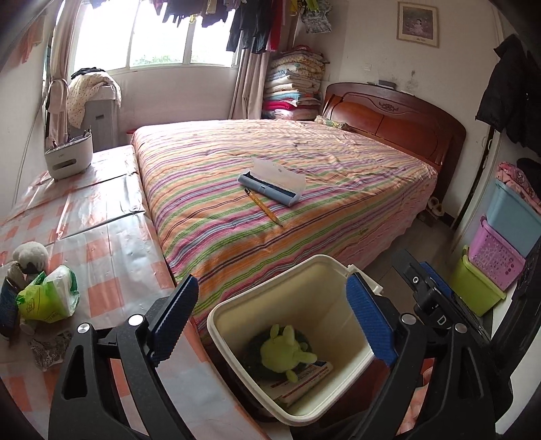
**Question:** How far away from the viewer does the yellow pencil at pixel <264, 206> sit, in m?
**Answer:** 0.418m

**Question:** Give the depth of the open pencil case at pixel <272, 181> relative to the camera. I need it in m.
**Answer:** 0.481m

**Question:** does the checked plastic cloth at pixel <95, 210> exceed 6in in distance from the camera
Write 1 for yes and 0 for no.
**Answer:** 1

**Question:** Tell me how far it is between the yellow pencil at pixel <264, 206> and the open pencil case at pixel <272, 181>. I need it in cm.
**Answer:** 9.2cm

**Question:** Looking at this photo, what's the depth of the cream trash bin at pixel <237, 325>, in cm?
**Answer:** 25.7cm

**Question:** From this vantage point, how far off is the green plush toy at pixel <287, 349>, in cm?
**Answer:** 28.8cm

